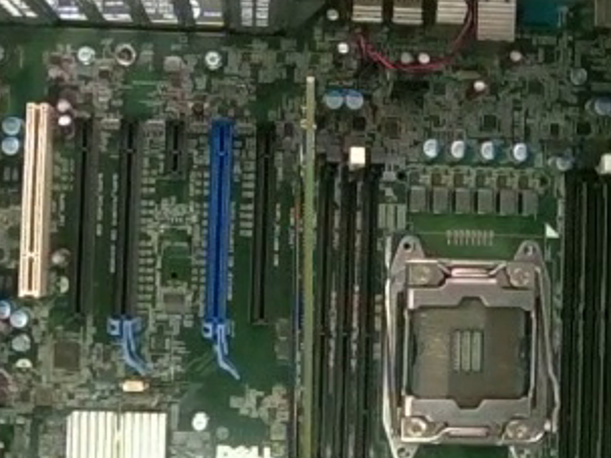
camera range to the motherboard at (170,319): 364 millimetres.
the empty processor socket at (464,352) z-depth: 372 millimetres.
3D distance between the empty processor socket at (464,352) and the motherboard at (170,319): 136 millimetres.
